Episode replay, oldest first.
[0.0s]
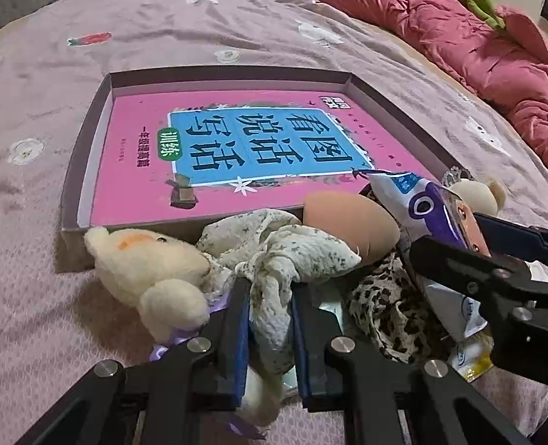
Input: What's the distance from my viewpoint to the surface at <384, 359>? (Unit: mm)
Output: 72 millimetres
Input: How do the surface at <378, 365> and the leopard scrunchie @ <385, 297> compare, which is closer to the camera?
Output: the surface at <378, 365>
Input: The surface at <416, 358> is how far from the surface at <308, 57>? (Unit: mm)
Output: 431 millimetres
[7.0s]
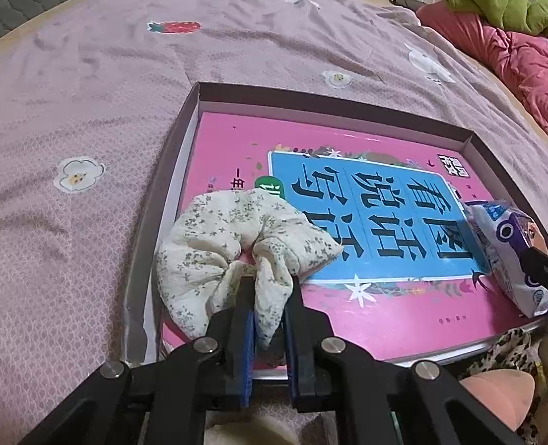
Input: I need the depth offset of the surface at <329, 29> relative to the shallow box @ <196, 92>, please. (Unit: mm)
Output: 203 millimetres
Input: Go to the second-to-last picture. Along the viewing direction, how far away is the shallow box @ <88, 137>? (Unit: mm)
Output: 193 millimetres
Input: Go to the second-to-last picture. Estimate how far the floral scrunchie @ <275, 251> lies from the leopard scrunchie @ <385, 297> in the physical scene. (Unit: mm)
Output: 64 millimetres
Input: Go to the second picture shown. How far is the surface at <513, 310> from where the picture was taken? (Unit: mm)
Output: 168 millimetres
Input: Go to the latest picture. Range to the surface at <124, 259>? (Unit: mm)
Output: 155 millimetres
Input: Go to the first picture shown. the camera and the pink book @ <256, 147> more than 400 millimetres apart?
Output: no
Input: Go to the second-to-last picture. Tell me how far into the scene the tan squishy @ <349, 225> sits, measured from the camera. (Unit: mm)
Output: 132 millimetres
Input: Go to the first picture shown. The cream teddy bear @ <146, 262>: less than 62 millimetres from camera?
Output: no
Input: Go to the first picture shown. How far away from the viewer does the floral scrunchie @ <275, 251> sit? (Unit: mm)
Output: 107 millimetres
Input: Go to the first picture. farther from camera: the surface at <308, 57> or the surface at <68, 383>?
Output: the surface at <308, 57>
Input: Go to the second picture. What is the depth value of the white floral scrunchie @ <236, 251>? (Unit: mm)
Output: 135 millimetres
